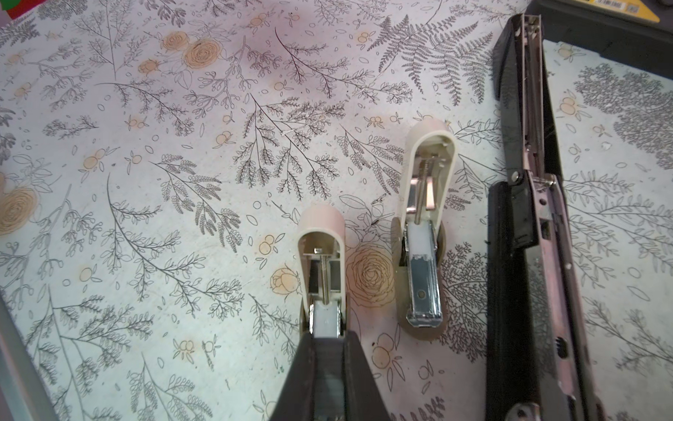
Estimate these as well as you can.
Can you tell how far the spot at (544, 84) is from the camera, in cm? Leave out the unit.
18
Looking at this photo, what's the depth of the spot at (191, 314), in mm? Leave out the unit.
160
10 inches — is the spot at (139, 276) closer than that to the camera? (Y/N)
Y
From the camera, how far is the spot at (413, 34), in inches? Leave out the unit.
9
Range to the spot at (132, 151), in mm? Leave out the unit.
208
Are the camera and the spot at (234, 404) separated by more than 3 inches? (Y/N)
Y
